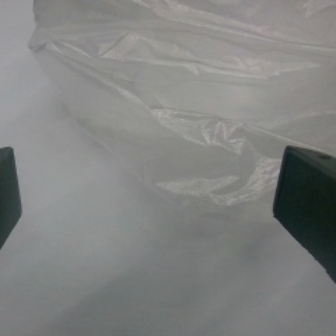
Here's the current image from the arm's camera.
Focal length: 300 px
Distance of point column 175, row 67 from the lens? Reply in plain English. I'd estimate 13.4 cm.
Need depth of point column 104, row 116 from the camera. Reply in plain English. Its depth is about 13.4 cm.
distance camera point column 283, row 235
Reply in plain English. The depth is 14.4 cm.
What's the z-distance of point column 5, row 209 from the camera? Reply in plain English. I'd estimate 8.2 cm.
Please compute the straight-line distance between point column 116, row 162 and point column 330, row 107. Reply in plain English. 10.7 cm
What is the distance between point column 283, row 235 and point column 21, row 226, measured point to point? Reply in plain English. Estimated: 12.1 cm.
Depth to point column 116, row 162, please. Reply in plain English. About 16.8 cm.
